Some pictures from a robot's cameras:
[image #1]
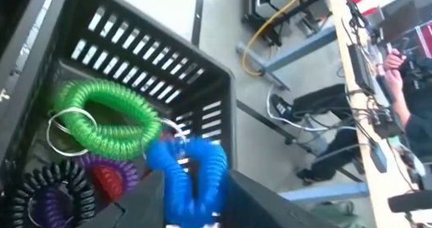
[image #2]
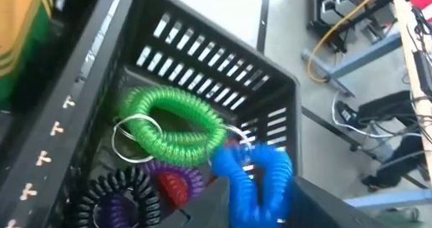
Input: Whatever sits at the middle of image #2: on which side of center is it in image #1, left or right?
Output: Left.
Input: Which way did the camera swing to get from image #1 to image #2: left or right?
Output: Left.
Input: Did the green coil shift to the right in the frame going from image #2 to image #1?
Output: No.
